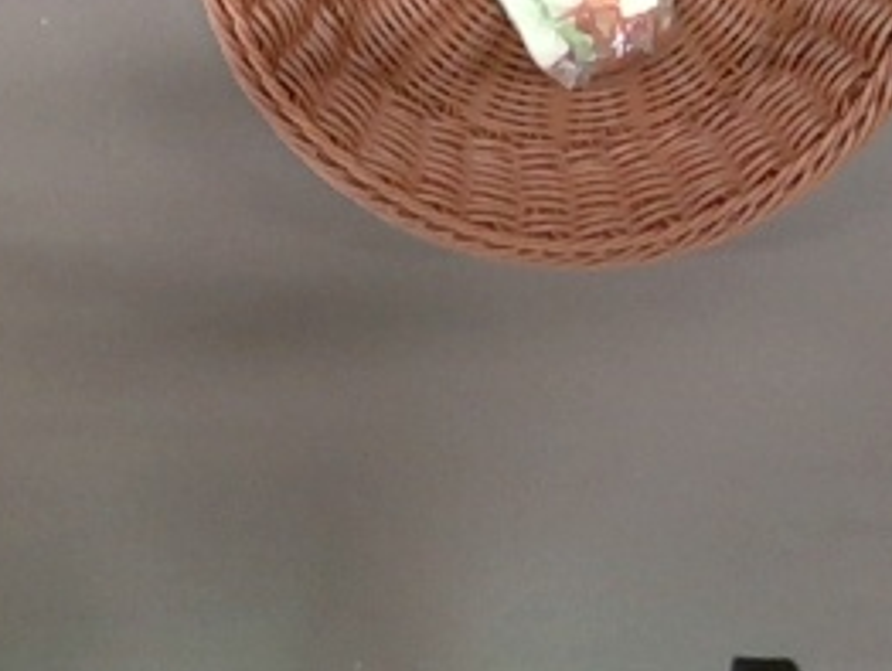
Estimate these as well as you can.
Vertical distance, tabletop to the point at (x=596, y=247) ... 53 mm
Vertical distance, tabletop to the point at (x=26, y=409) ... 0 mm
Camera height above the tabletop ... 555 mm
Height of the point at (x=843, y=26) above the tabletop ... 29 mm
